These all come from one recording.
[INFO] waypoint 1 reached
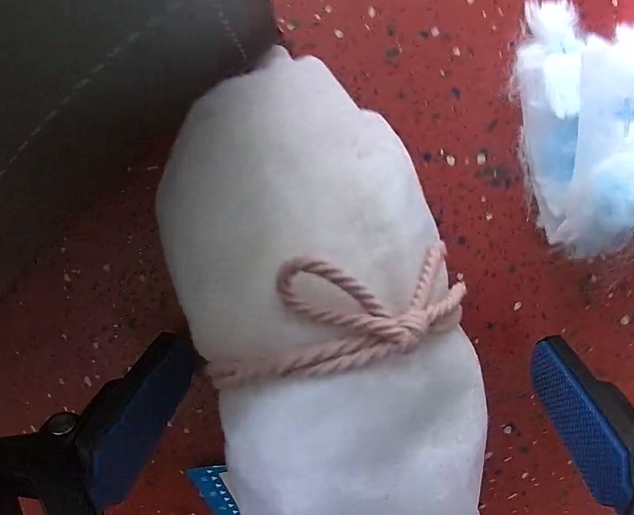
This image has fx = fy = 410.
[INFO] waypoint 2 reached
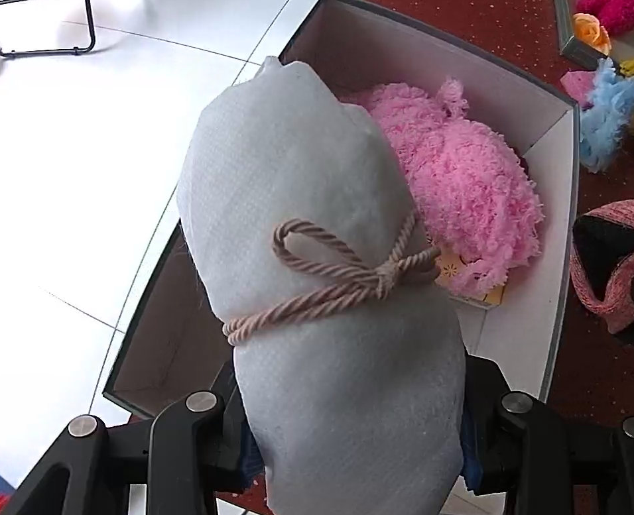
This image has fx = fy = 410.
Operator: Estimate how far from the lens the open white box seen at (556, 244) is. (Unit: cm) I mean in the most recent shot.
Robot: Roughly 21.2 cm.
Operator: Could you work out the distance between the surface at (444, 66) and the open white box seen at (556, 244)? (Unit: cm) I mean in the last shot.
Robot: The distance is about 14.8 cm.
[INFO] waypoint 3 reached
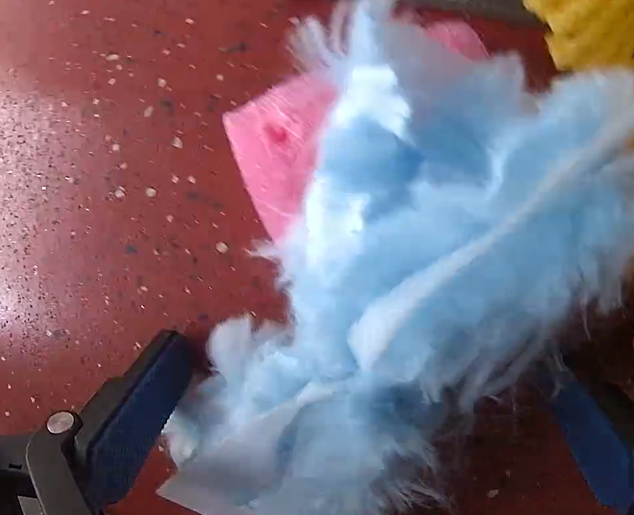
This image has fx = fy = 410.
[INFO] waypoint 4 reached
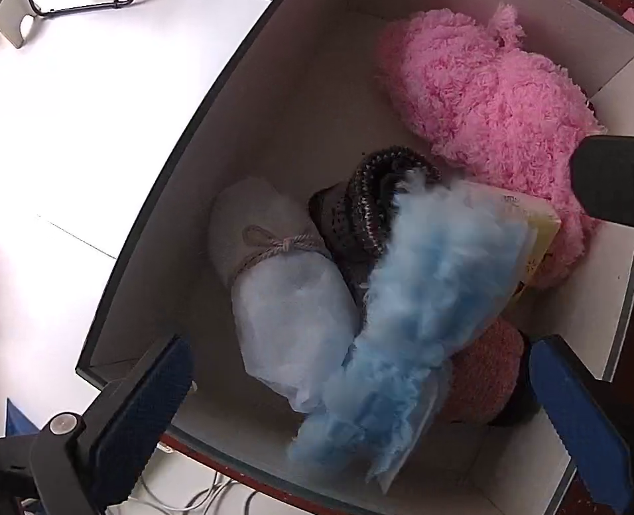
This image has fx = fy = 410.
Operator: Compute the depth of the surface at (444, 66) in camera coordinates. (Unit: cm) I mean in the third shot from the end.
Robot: Roughly 25.8 cm.
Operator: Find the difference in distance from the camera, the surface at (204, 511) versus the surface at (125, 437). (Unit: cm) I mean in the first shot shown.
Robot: The surface at (204, 511) is farther by 4.4 cm.
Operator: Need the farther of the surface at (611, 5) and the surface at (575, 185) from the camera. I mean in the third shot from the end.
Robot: The surface at (611, 5).
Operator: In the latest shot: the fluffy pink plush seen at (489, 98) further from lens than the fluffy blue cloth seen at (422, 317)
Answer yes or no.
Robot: yes
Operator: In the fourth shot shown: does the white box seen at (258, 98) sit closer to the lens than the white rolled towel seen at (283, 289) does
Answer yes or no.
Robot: no
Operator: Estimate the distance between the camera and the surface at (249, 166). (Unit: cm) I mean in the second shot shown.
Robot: It's 7.3 cm away.
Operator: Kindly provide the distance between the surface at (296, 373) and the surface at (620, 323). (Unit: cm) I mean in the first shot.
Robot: Around 10.4 cm.
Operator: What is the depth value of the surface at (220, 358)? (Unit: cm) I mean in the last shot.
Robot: The camera is 22.7 cm from the surface at (220, 358).
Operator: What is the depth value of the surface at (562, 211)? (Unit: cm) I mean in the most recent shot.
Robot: 16.5 cm from the camera.
